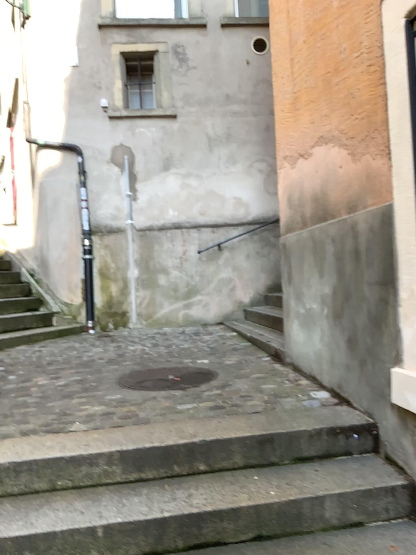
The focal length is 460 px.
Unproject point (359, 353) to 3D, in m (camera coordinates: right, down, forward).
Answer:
(0.76, 0.39, 2.33)

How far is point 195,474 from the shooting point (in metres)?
2.06

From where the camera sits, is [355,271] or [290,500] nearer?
[290,500]

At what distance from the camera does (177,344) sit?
4.45m

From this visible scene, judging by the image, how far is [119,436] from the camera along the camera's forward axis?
2146mm

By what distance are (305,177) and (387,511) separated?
192cm

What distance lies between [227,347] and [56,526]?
2.58 metres

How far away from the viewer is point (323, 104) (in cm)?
263

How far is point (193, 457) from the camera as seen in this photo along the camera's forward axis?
2.10 m

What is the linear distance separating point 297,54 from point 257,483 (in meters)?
2.52

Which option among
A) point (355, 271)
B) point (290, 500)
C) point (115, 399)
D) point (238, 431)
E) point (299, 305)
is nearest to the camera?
point (290, 500)

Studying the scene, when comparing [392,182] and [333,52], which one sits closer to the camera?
[392,182]

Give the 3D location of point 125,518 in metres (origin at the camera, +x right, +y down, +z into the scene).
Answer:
(-0.32, 0.92, 1.76)

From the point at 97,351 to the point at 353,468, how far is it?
2.87 meters

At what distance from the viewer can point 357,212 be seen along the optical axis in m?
2.29

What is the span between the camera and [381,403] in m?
2.15

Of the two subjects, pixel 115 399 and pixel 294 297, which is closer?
pixel 115 399

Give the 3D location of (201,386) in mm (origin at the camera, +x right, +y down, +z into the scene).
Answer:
(-47, 699, 2939)

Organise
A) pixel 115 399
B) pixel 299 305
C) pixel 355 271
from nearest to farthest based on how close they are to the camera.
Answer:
pixel 355 271 < pixel 115 399 < pixel 299 305

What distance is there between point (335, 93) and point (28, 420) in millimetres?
2369

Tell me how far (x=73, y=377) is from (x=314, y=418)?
184 centimetres

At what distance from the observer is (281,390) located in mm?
2756

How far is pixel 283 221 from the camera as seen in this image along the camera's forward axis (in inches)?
131
